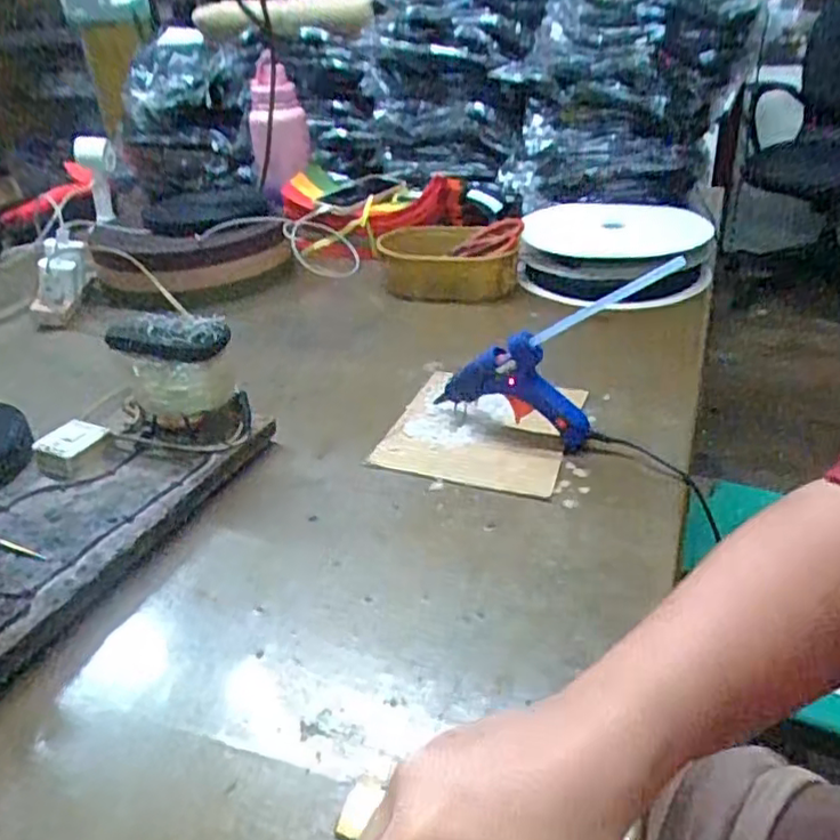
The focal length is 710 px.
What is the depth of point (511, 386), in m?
0.602
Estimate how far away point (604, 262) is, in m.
0.950
